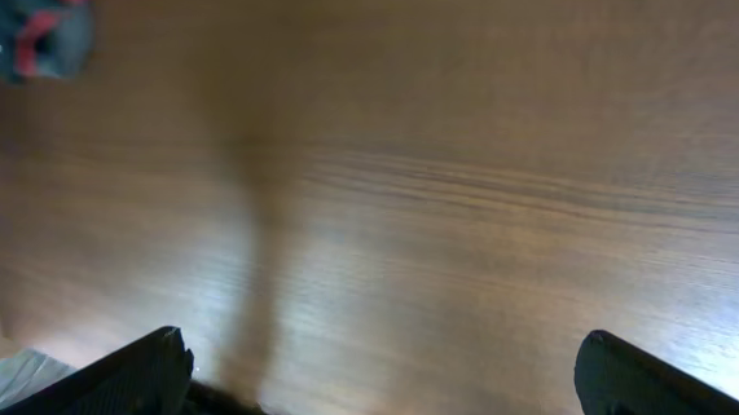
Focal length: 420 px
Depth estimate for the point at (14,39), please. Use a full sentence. Relative to the camera, the point at (14,39) sits at a depth of 489 millimetres.
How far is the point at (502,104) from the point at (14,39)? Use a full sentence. Measured point to point, the point at (502,104) and the point at (14,39) are 553 millimetres apart.
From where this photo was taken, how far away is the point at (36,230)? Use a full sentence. Seen from the camera, the point at (36,230) lies at a depth of 704 millimetres.
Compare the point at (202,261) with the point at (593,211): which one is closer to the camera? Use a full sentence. Of the point at (202,261) and the point at (593,211), the one in front from the camera's view is the point at (593,211).
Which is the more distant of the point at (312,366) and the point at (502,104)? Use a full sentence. Depth comparison of the point at (312,366) and the point at (502,104): the farther is the point at (312,366).
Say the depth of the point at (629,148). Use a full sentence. The z-distance from the camera to the point at (629,148) is 297 millimetres.
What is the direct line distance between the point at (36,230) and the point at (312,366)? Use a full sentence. The point at (36,230) and the point at (312,366) are 547 millimetres apart.
